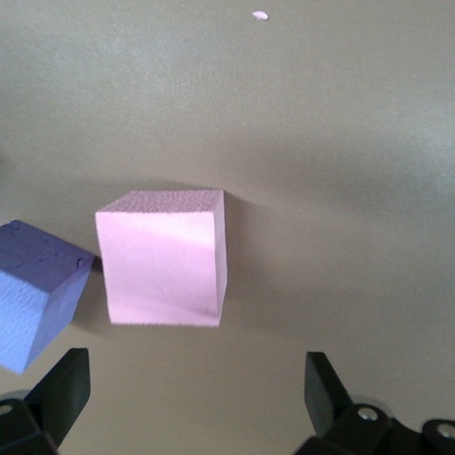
Q1. The pink cube @ 163,256 is to the right of the end effector, true?
A: Yes B: No
A1. B

Q2. Which direction and how far sideways to align the fingertips with the bluish-purple cube @ 9,294?
A: left by 4 in B: right by 4 in
A2. A

Q3. In the wrist image, what vertical offset does the bluish-purple cube @ 9,294 have from the end effector's pointing axis?
A: down by 1 in B: up by 1 in
A3. B

